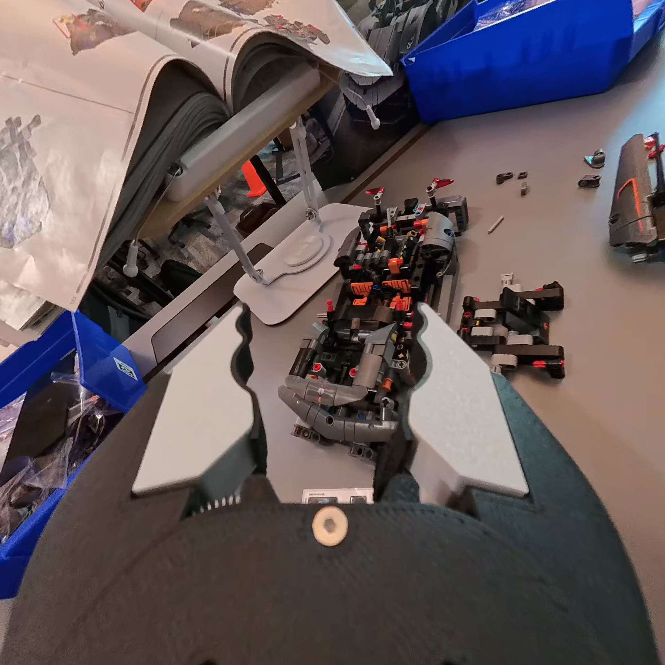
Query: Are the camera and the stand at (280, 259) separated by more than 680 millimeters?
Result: nope
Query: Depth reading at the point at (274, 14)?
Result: 310 millimeters
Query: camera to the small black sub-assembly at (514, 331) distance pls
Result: 197 millimeters
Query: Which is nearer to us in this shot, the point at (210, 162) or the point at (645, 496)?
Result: the point at (645, 496)
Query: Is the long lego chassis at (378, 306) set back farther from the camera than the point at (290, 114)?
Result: nope
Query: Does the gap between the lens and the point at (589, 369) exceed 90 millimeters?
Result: yep
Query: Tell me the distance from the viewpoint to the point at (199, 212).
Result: 3890 millimeters
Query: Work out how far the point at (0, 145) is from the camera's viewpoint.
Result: 194 millimeters
